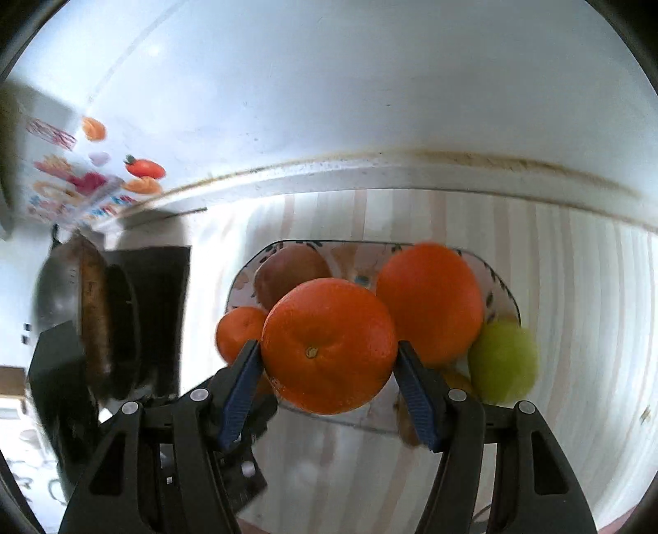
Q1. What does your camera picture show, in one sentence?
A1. It shows my black gripper closing around an orange fruit over a plate of mixed fruit on a striped surface.

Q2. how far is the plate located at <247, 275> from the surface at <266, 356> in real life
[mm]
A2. Around 165 millimeters

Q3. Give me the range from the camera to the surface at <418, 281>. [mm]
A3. Around 143 millimeters

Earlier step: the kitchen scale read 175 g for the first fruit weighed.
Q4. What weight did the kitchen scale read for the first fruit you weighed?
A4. 175 g

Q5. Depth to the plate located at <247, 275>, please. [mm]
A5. Around 250 millimeters

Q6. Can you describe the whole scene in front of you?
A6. My two dark gripper jaws are around an orange fruit above a patterned plate holding more fruit, including another orange one, a brown one and a green one. The plate sits on a striped surface next to a pale wall. Off to the left are dark cookware and a panel decorated with pictures of food.

